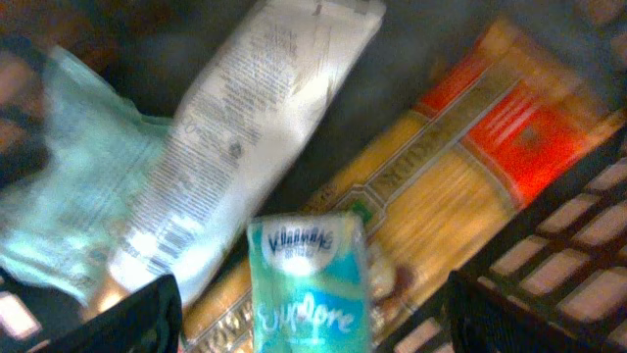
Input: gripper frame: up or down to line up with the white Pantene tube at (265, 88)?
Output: up
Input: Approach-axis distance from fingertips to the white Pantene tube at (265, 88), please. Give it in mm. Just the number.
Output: 102
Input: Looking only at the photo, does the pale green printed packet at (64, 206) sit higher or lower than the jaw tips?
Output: higher
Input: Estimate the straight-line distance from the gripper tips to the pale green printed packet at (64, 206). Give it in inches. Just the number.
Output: 5.8
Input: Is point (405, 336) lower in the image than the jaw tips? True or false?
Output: true
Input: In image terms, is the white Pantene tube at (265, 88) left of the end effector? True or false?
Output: true
